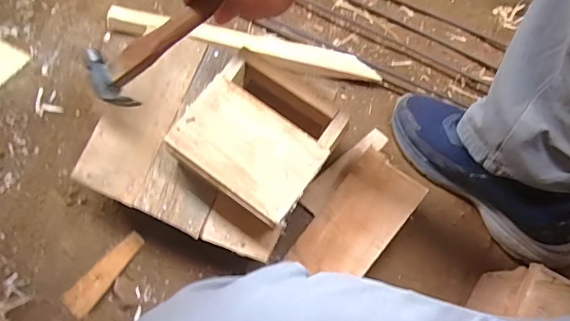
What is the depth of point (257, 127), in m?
0.502
